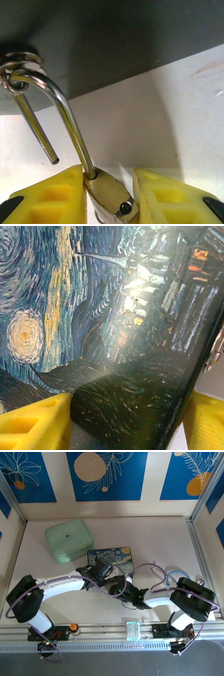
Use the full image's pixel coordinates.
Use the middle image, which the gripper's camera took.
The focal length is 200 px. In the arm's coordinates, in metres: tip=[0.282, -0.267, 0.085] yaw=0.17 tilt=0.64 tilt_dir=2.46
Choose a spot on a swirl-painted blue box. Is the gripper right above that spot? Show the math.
Swirl-painted blue box: pixel (90, 311)
Going straight down, the gripper lands at: (128, 403)
Offset right in the picture ≈ -0.010 m
Offset up in the picture ≈ 0.043 m
Picture right, in the arm's axes = (cos(yaw), sin(yaw)) = (cos(0.17), sin(0.17)) = (0.986, 0.169)
Picture up, in the arm's axes = (-sin(yaw), cos(yaw)) = (-0.169, 0.986)
Move = offset right × picture right + offset up × picture up = -0.010 × (0.986, 0.169) + 0.043 × (-0.169, 0.986) = (-0.017, 0.041) m
New position = tip + move = (0.282, -0.267) + (-0.017, 0.041) = (0.265, -0.226) m
Distance to move = √((-0.017)² + 0.041²) = 0.044 m
Lined up (within 0.02 m)? 0.044 ≥ 0.02, so no
